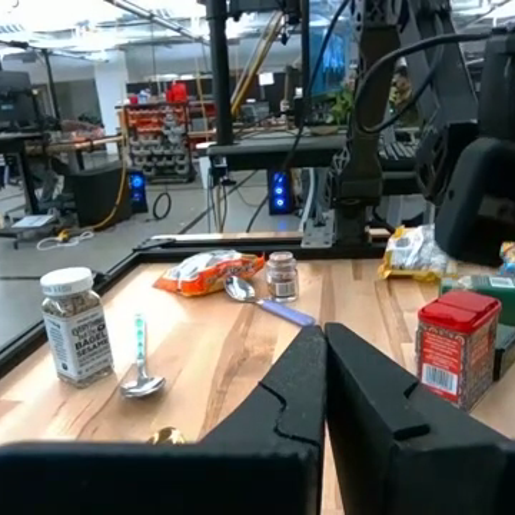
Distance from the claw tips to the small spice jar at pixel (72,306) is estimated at 37.7 centimetres.
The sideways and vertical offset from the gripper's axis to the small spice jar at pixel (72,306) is 20.3 centimetres to the left and 13.0 centimetres down.
